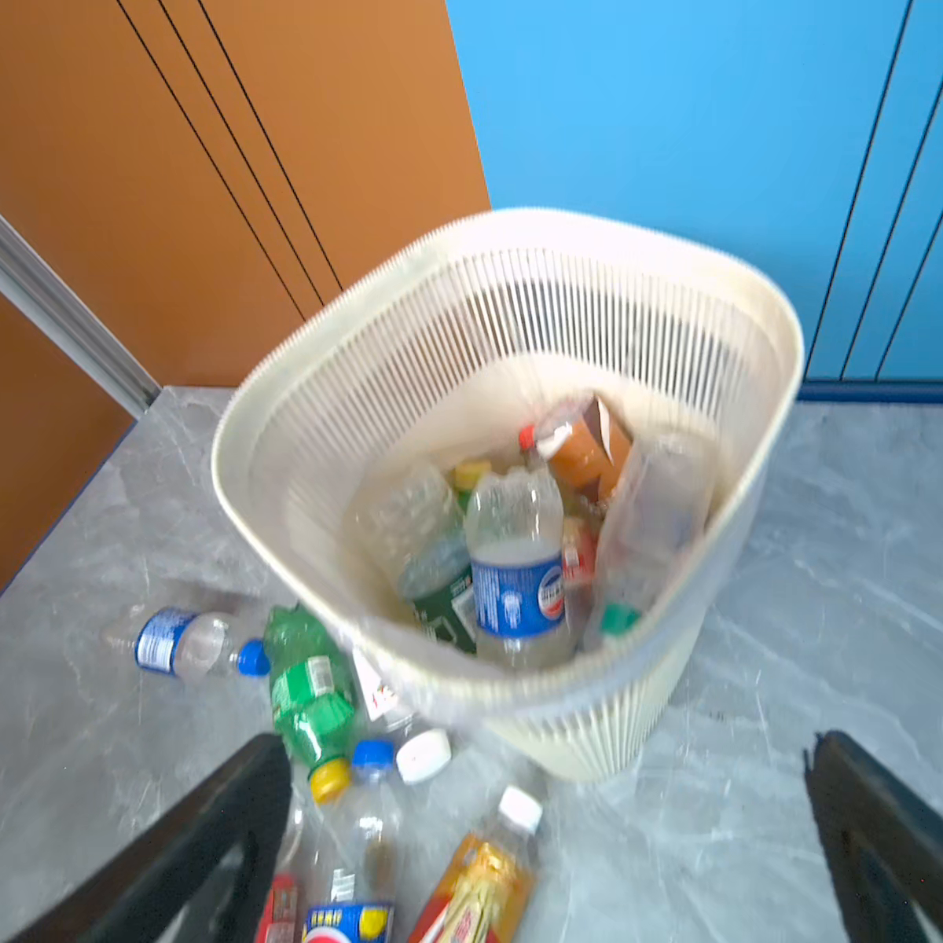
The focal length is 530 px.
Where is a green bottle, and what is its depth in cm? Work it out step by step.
Location: (311, 669)
Opposite edges: (273, 708), (355, 698)
Size in the image = sqrt((355 - 273)^2 + (708 - 698)^2) = 83 px
Actual size ≈ 6.3 cm
Distance from the camera = focal length * actual size / size in the image = 530 * 6.3 / 83 = 40.2 cm
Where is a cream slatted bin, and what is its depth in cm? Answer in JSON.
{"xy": [526, 306], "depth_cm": 38.5}
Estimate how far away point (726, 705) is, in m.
0.428
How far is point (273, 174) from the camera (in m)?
0.523
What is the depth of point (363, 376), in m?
0.335
